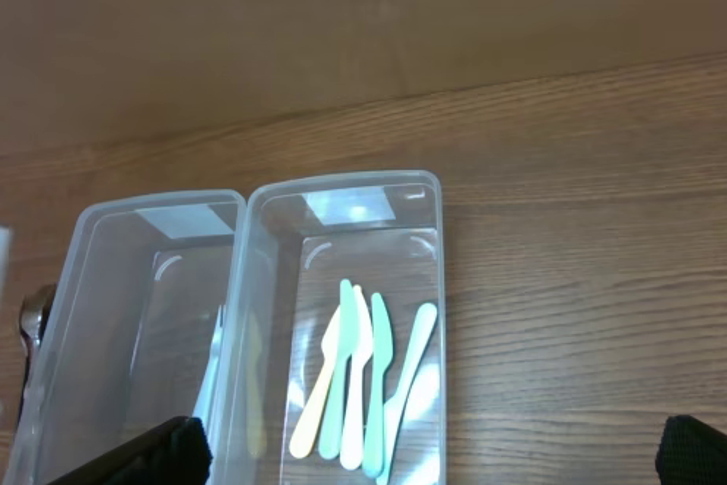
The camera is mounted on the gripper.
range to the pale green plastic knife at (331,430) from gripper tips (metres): 0.388
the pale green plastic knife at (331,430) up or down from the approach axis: down
